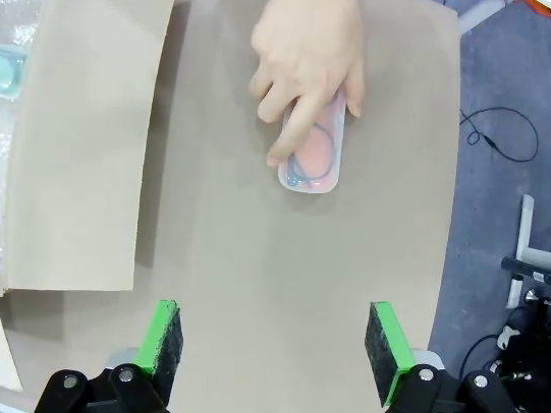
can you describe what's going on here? a person's hand is reaching down onto a small pinkish see-through case on a beige surface. two gripper jaws come in from the bottom edge, and there's a large beige panel or box on the left. on the right you can see a grey-blue floor with a black cable and some metal parts.
hey which is further back, pixel column 4, row 46 or pixel column 331, row 26
Answer in JSON. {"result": "pixel column 4, row 46"}
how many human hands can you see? one
what is distance of the pinkish-red case at pixel column 315, row 157 to the camera
(in inches) Answer in JSON. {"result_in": 14.3}
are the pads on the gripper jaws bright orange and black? no, they're green and black
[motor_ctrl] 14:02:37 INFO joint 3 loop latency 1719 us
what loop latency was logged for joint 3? 1719 us
